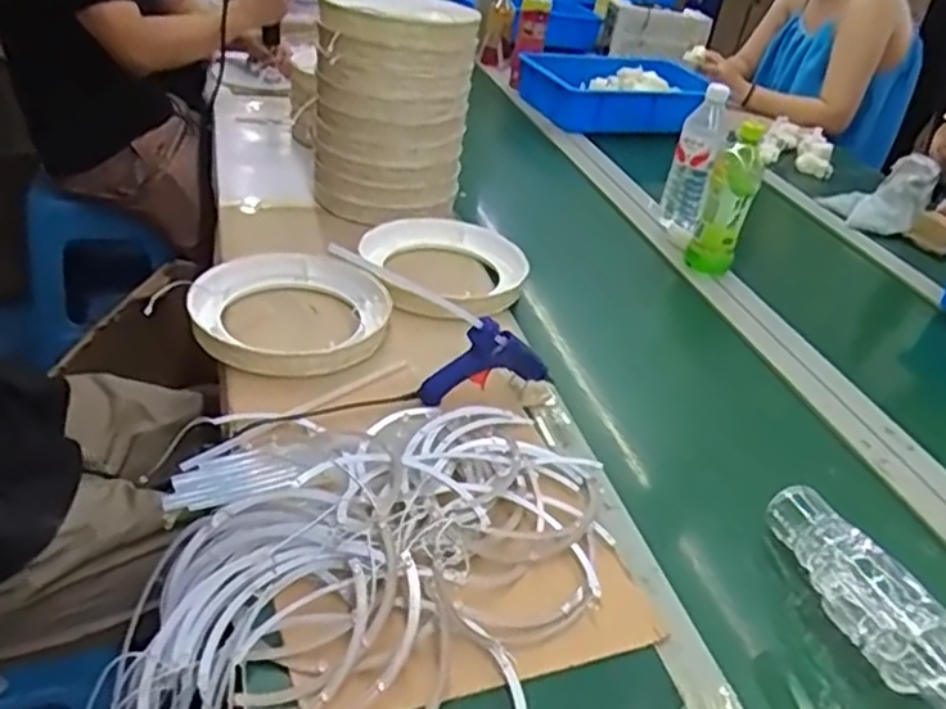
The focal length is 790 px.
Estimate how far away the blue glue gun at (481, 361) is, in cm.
80.6
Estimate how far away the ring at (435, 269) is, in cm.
104.2
